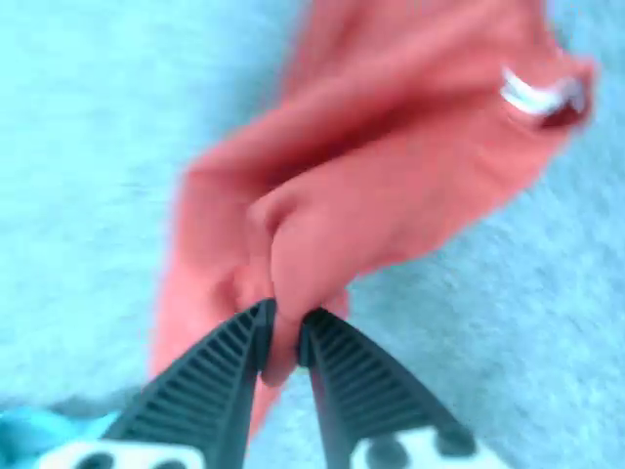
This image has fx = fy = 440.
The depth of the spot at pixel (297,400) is 10.2 inches.
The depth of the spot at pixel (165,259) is 10.4 inches.
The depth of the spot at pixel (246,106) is 9.9 inches.
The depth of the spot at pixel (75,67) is 10.3 inches.
